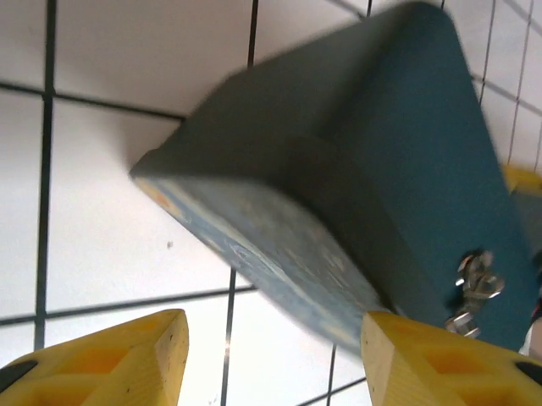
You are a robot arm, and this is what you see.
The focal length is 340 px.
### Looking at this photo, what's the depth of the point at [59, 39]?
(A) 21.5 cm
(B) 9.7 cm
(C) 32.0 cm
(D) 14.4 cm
D

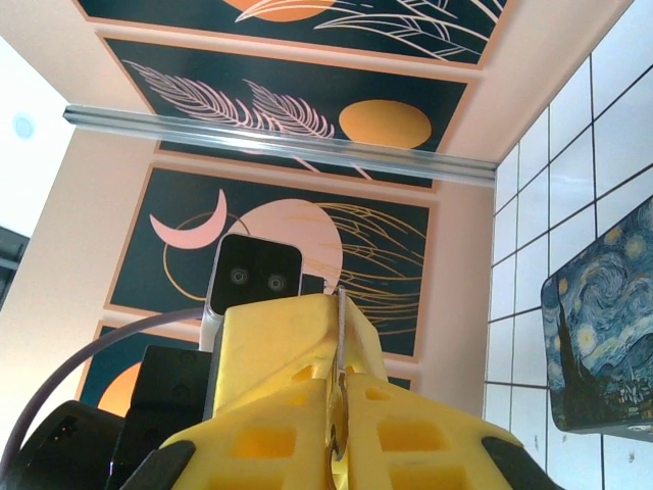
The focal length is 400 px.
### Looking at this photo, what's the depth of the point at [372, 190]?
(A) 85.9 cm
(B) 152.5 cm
A

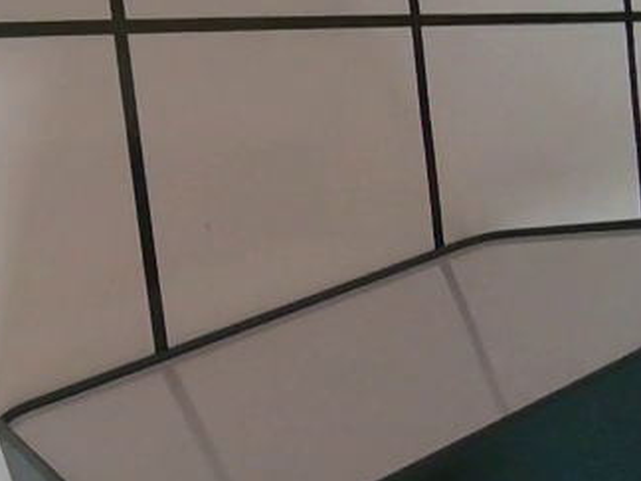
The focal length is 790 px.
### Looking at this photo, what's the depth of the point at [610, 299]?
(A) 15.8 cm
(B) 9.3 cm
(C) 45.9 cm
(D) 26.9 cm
A

